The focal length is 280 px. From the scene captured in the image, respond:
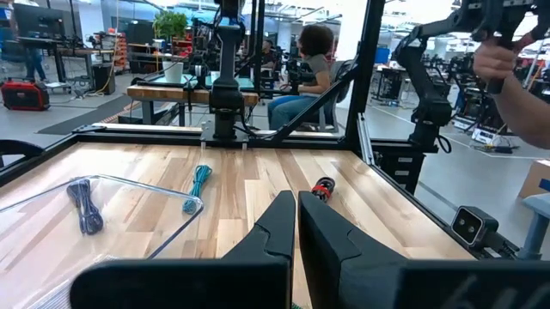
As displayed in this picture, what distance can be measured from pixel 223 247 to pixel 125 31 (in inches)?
213.71

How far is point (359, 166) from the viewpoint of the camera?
70.8 centimetres

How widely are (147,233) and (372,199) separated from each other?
1.328ft

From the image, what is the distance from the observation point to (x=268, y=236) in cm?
6.9

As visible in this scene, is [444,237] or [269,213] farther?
[444,237]

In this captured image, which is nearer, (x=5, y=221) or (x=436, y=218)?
(x=5, y=221)

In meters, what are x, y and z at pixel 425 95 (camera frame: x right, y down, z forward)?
(0.446, -0.182, 0.826)

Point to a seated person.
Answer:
(310, 69)

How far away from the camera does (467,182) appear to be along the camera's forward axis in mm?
2899

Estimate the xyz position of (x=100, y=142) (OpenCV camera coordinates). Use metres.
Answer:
(-0.457, -0.035, 0.713)

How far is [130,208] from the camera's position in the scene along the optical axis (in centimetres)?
45.1

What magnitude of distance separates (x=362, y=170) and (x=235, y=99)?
37.1 centimetres

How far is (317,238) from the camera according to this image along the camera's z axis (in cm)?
7.4

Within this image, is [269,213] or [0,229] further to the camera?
[0,229]

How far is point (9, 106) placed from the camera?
3980 millimetres

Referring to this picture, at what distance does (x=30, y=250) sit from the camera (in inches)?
13.68

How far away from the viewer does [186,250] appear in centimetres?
36.9

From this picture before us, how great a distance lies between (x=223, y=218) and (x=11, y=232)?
0.29 m
